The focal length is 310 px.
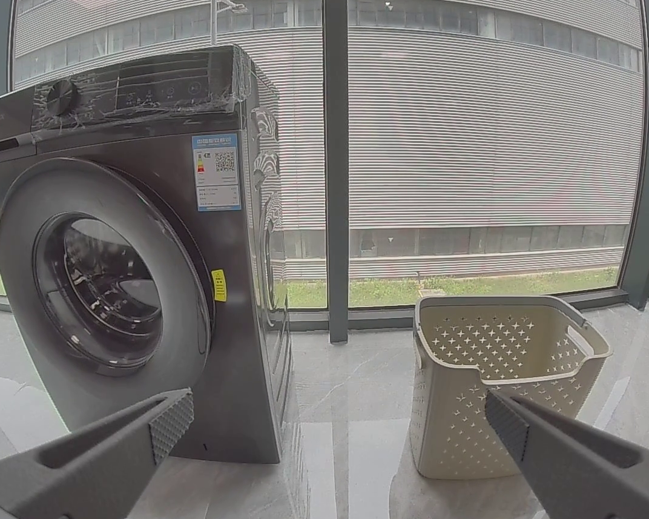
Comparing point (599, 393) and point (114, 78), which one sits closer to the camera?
point (114, 78)

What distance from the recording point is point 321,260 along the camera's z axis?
111.1 cm

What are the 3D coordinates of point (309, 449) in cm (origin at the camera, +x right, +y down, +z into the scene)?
(-3.9, 46.2, 70.6)

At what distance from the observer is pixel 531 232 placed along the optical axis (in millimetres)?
1117

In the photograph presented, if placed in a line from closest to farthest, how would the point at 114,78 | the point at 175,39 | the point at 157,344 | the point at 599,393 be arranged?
the point at 114,78, the point at 157,344, the point at 599,393, the point at 175,39

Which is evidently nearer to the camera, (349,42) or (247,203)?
(247,203)

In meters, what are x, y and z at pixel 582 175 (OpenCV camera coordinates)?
(1.055, -0.328, 1.033)

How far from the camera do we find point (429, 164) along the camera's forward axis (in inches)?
39.82

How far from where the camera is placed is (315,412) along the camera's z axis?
0.822 m

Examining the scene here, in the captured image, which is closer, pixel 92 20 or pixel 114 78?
pixel 114 78

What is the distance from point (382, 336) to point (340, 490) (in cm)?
61.9

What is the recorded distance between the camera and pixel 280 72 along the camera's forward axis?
93.7cm

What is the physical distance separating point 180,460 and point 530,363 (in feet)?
2.932

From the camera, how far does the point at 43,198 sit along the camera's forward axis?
42.4 cm

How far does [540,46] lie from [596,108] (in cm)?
36.2

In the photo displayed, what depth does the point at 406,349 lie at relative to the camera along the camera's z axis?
3.526 feet

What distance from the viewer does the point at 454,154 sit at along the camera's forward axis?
0.998m

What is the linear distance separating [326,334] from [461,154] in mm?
812

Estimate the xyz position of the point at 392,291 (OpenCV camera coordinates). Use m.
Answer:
(0.255, 0.124, 1.188)

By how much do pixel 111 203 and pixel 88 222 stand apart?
0.103m

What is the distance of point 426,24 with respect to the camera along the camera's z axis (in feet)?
2.775

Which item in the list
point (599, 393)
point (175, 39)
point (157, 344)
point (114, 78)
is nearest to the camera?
point (114, 78)

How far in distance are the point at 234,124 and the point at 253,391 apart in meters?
0.462
